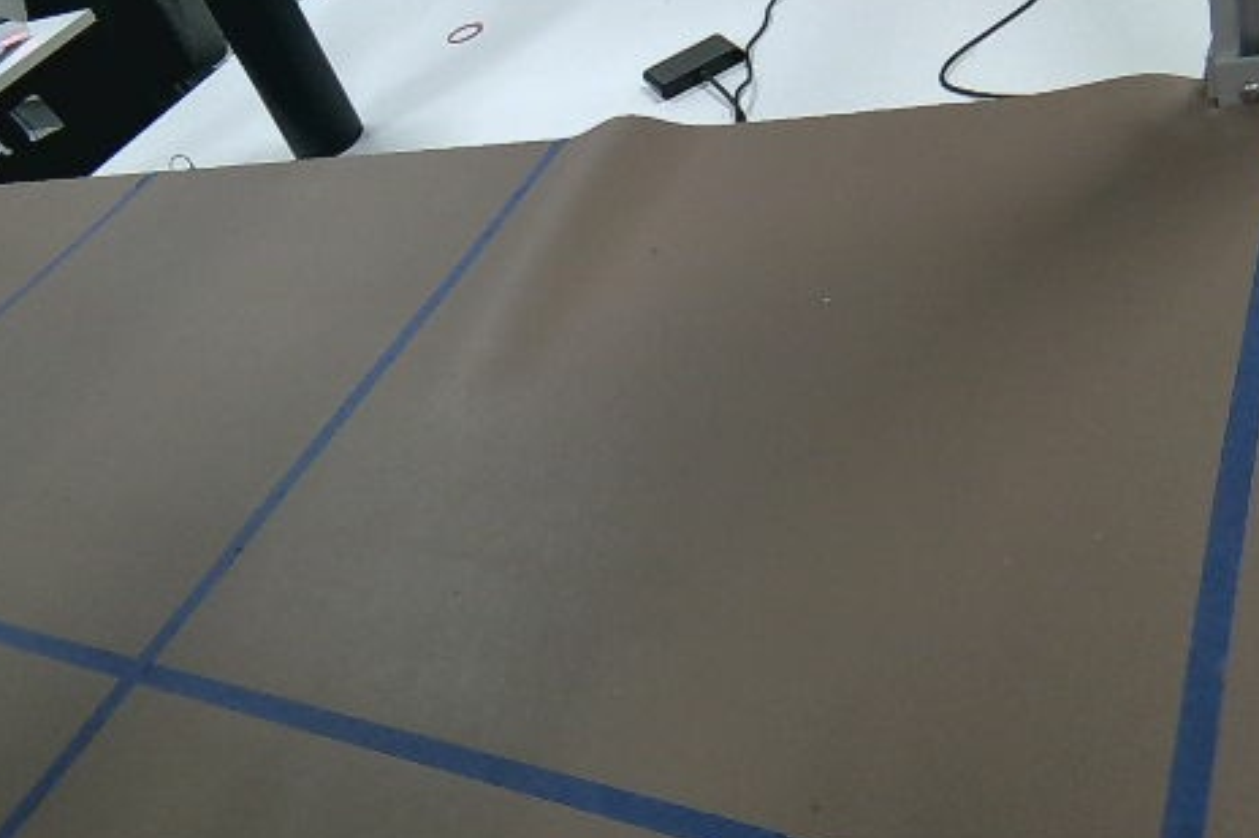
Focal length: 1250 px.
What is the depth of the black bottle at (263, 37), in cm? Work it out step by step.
True size ≈ 6.7 cm
Endpoints: (235, 53), (301, 17)
Size in pixels = √((301 - 235)² + (53 - 17)²) = 75 px
Depth = focal length × true size / size in pixels = 1250 × 6.7 / 75 = 111.7 cm
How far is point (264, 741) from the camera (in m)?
0.472
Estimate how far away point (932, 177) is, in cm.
59.0
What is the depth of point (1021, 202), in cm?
54.9
